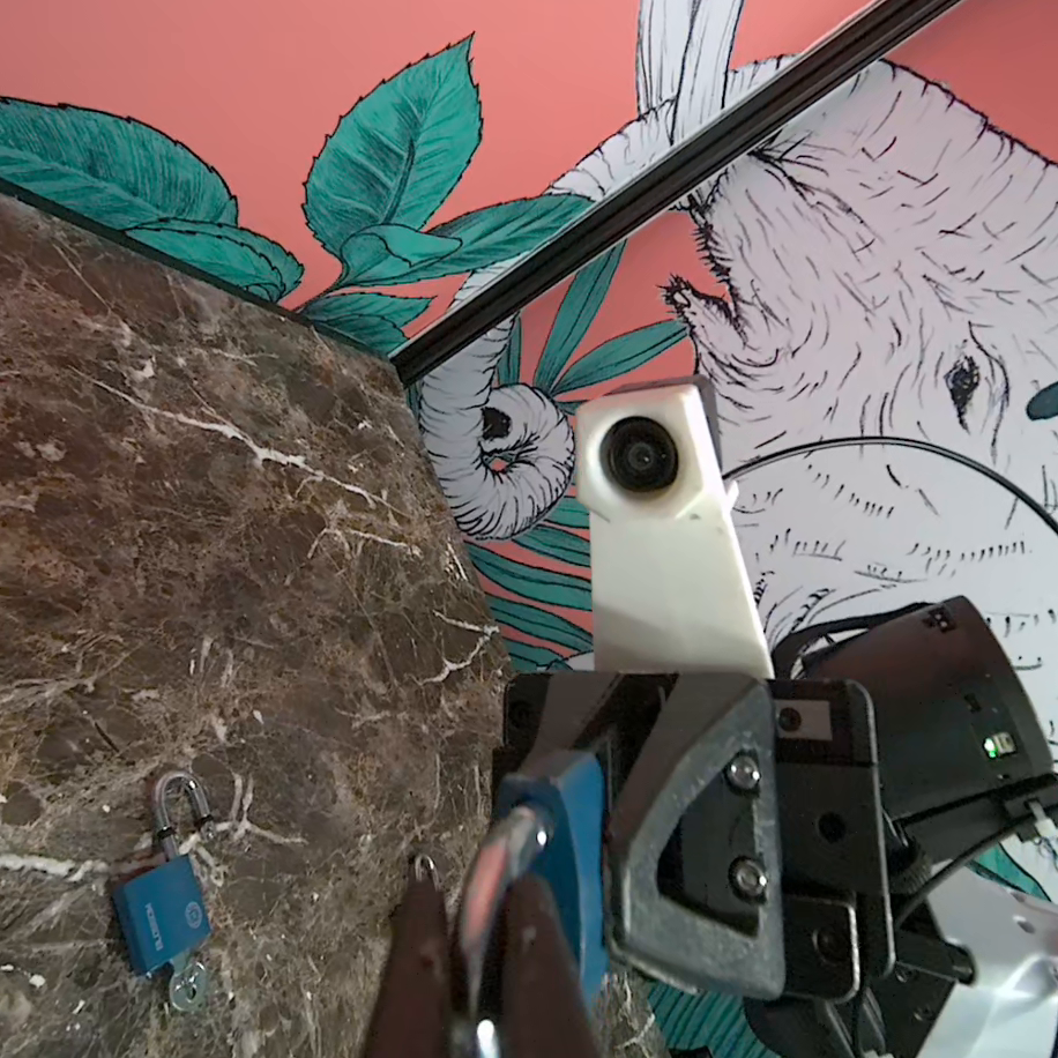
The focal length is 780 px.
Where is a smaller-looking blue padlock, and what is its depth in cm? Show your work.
Position in the image: (159, 900)
Edges: (113, 890), (201, 891)
Apparent span = sqrt((201 - 113)**2 + (891 - 890)**2) = 88 px
Actual span ~ 3.7 cm
Distance from the camera = focal length * actual span / apparent span = 780 * 3.7 / 88 = 32.8 cm
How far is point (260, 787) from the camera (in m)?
0.43
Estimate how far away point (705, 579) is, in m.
0.22
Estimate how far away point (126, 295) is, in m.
0.53
